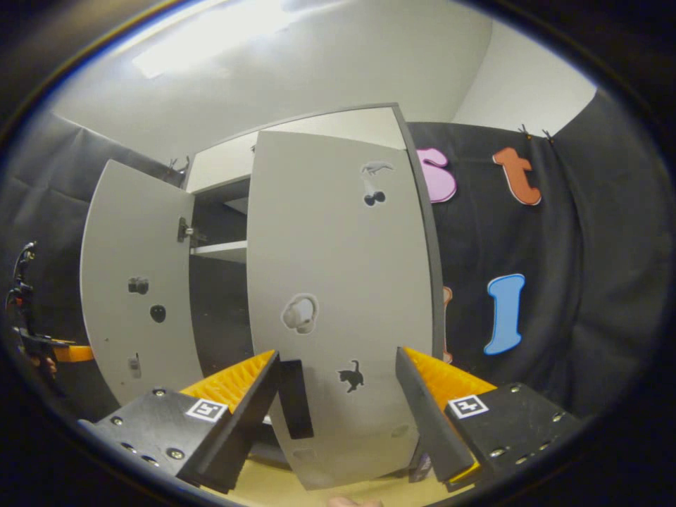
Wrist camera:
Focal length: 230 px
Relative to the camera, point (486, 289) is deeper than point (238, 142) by 11 centimetres.
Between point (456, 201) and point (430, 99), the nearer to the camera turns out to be point (456, 201).
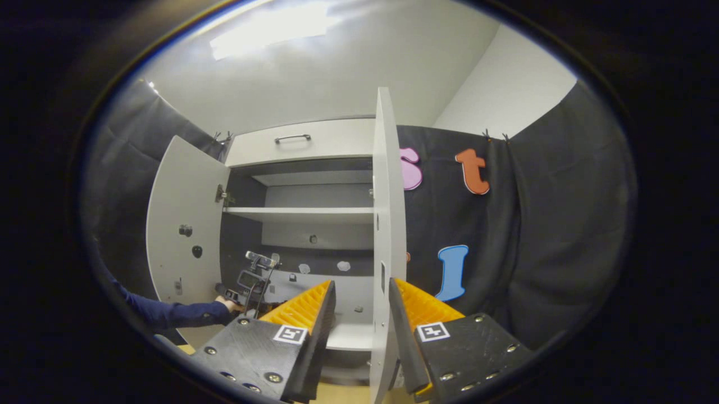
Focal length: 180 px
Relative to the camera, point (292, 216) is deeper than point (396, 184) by 36 centimetres.
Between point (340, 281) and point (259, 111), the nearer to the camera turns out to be point (340, 281).
